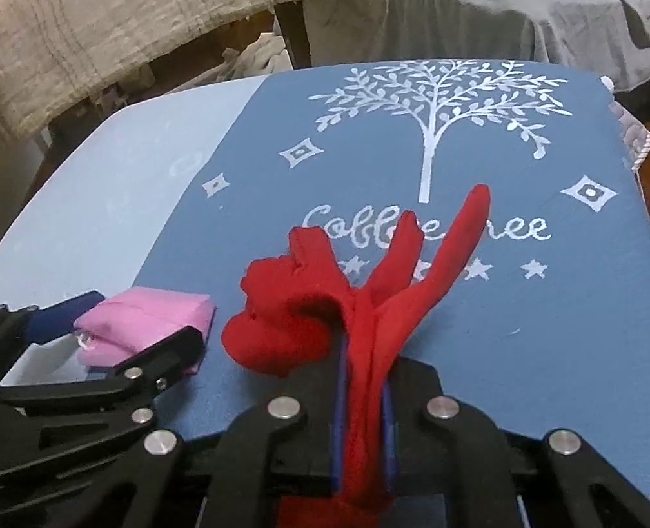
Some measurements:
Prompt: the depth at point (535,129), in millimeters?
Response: Point (535,129) sits about 227 mm away.

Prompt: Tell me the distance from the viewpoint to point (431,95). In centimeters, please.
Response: 27.9 cm from the camera.

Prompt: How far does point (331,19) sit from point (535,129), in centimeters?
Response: roughly 47.5 cm

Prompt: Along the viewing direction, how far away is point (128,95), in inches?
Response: 84.2 in, roughly.

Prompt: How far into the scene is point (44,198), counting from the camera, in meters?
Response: About 0.367 m from the camera.

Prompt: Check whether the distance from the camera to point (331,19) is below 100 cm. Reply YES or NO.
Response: YES.

